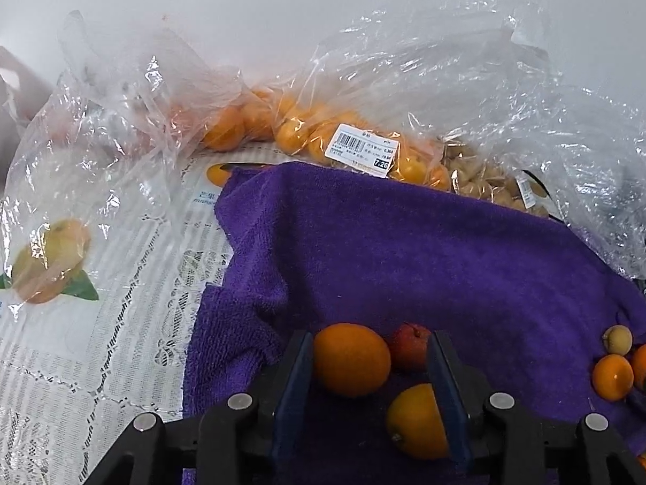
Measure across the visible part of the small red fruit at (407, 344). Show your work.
Real size ~ 2.2 cm
Opposite edges: (403, 369), (412, 323)
Size in pixels = sqrt((412 - 403)**2 + (369 - 323)**2) = 47 px
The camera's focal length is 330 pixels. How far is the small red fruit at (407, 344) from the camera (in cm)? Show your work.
Distance from the camera = focal length * real size / size in pixels = 330 * 2.2 / 47 = 15.4 cm
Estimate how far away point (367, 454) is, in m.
0.12
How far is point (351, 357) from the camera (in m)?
0.12
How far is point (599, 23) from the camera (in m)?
0.27
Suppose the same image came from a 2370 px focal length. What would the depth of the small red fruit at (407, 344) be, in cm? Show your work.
Distance from the camera = focal length * real size / size in pixels = 2370 * 2.2 / 47 = 110.9 cm
